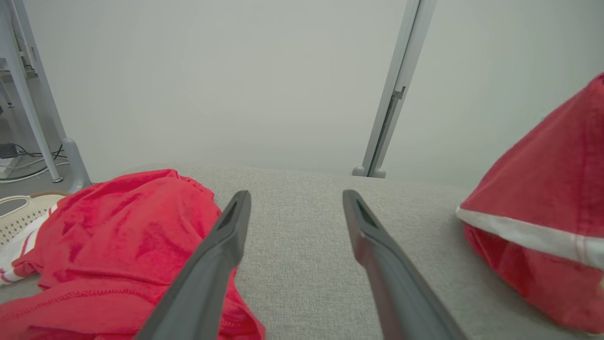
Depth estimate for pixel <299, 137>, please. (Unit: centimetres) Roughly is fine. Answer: 72 cm.
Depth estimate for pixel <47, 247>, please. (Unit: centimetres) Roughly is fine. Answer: 20 cm.
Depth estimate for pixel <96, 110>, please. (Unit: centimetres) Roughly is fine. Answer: 66 cm.
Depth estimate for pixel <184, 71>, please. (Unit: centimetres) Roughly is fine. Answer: 62 cm.
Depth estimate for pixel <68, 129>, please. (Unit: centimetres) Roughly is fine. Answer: 69 cm.
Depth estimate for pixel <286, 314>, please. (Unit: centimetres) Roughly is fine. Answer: 19 cm.
